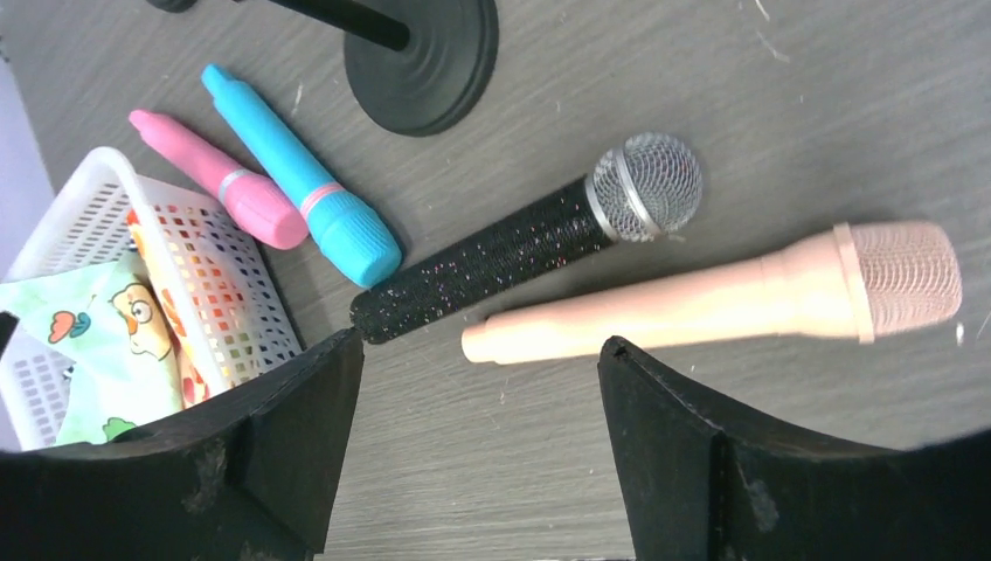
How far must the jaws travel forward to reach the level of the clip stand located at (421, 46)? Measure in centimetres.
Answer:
22.0
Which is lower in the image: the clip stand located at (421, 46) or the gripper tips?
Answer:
the gripper tips
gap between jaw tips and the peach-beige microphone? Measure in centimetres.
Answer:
15.3
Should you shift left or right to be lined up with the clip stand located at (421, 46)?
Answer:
left
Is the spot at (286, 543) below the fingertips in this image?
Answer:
yes
